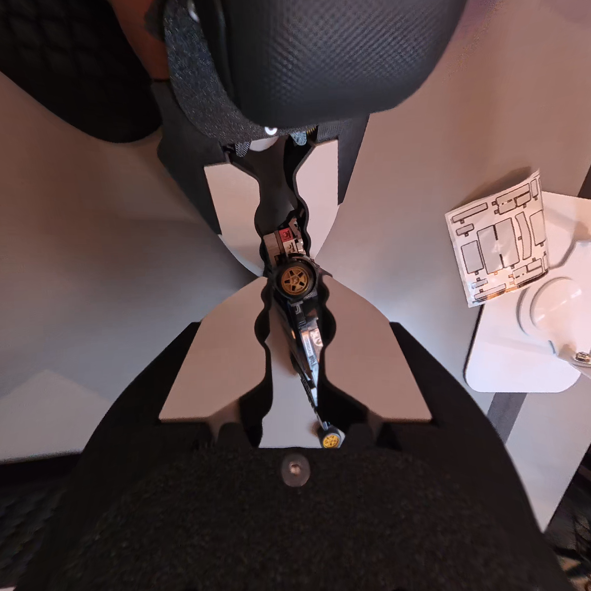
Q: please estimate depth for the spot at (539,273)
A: Around 26 centimeters
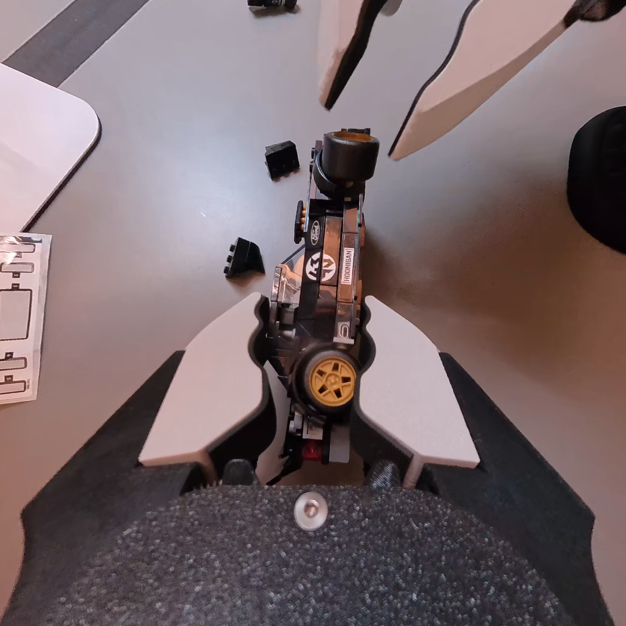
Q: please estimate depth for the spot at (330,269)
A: Around 12 centimeters
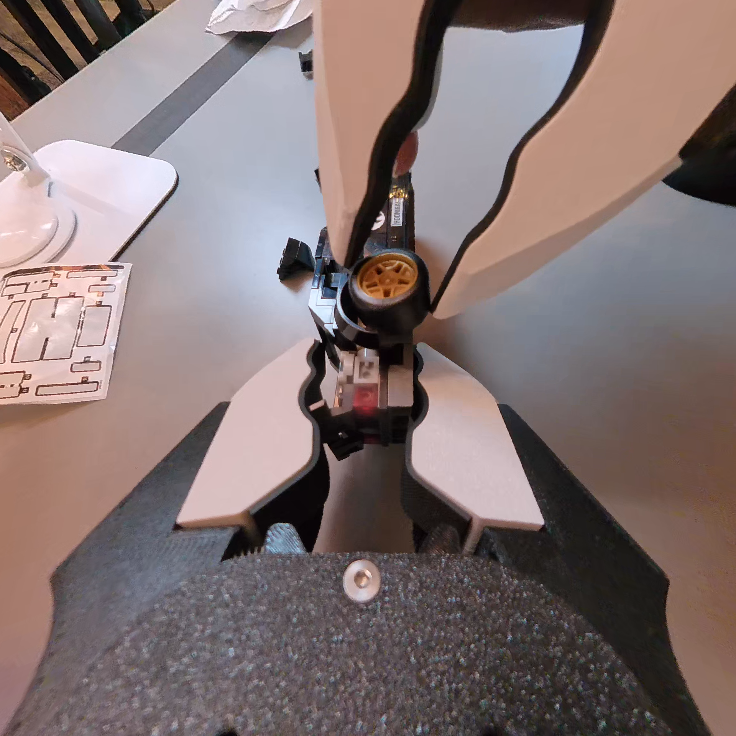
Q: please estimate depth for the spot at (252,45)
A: Around 34 centimeters
